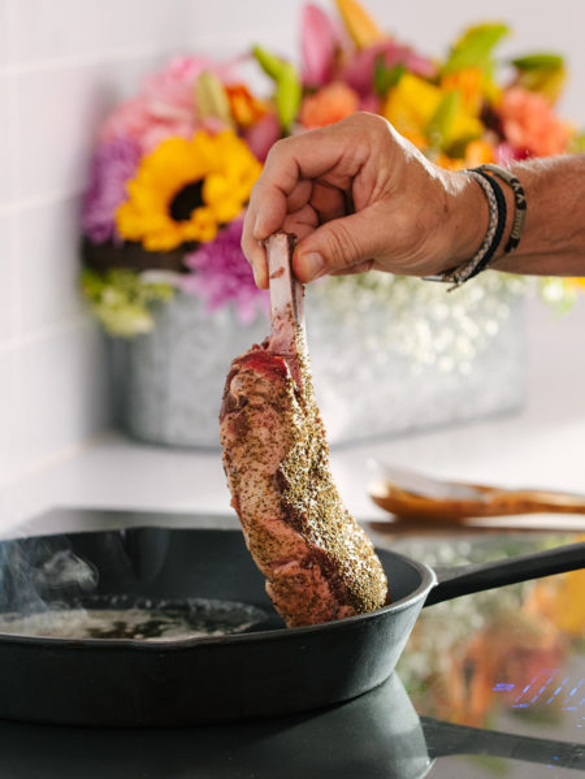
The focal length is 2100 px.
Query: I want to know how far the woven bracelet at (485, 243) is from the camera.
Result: The woven bracelet at (485, 243) sits about 1.24 m away.
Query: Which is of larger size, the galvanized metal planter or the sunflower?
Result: The galvanized metal planter, at its longest.
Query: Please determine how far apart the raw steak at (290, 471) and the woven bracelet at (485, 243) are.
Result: roughly 0.24 m
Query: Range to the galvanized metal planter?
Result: Roughly 1.75 m.
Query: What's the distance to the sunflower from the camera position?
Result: About 1.69 m from the camera.
